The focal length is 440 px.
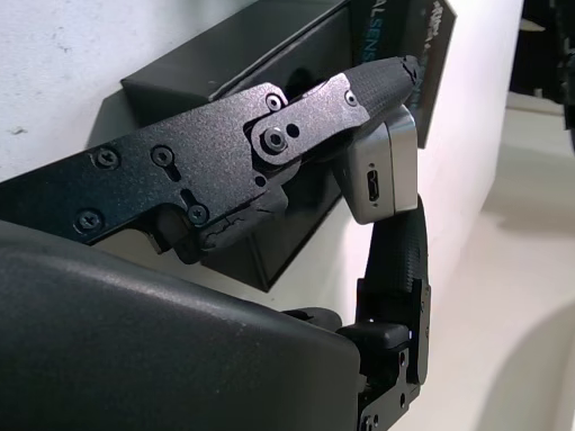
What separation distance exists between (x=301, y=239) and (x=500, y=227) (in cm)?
107.4

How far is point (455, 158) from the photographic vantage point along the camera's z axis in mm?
572

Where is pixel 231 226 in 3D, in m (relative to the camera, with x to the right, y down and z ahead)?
(-0.011, 0.002, 0.089)

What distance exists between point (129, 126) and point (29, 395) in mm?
118

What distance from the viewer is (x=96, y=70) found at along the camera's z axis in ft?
0.452

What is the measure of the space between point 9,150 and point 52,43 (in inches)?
1.22

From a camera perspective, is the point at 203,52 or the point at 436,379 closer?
the point at 203,52

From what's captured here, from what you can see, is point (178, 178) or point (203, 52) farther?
point (203, 52)

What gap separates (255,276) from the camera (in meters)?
0.162

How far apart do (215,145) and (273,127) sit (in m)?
0.013

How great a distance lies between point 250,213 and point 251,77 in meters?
0.059

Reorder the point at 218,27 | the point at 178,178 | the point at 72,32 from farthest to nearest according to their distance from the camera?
the point at 218,27
the point at 72,32
the point at 178,178

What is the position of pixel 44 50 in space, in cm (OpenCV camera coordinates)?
(-6.5, -4.4, 12.5)

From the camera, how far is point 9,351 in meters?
0.048

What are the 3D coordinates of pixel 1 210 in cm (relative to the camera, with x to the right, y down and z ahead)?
(-4.1, -0.1, 6.6)

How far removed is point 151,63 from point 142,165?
8.2 cm

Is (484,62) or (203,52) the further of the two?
(484,62)

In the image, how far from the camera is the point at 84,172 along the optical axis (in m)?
0.073

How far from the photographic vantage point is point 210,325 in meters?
0.065

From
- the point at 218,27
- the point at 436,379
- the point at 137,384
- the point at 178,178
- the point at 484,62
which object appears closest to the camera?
the point at 137,384

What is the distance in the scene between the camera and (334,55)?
0.171 m

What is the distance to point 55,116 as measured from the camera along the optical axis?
0.432 ft

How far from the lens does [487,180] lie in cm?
87.4
